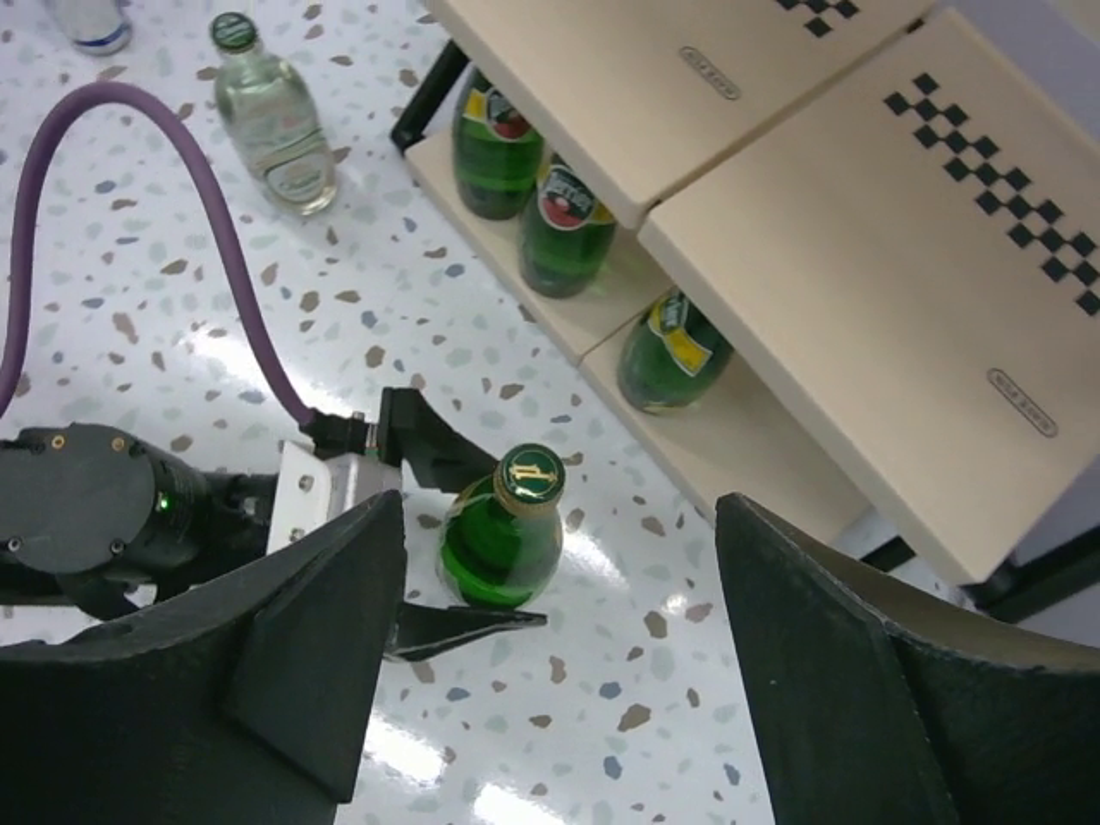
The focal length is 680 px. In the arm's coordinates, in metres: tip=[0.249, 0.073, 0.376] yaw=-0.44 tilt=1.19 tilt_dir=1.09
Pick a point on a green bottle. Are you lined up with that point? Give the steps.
Green bottle: at (502, 531)
Where the gripper would land if lowered straight down: (522, 577)
Offset right in the image ≈ -0.010 m
Offset up in the image ≈ 0.019 m
Image right, in the arm's axes = (cos(yaw), sin(yaw)) = (cos(-0.44), sin(-0.44)) = (0.905, -0.426)
Image up, in the arm's axes = (-sin(yaw), cos(yaw)) = (0.426, 0.905)
Move = offset right * image right + offset up * image up = -0.010 * (0.905, -0.426) + 0.019 * (0.426, 0.905) = (-0.001, 0.021) m
Goal = tip + move = (0.249, 0.073) + (-0.001, 0.021) = (0.248, 0.094) m
Distance to move = sqrt((-0.001)^2 + 0.021^2) = 0.021 m
Lined up (within 0.02 m)? 0.021 >= 0.02, so no
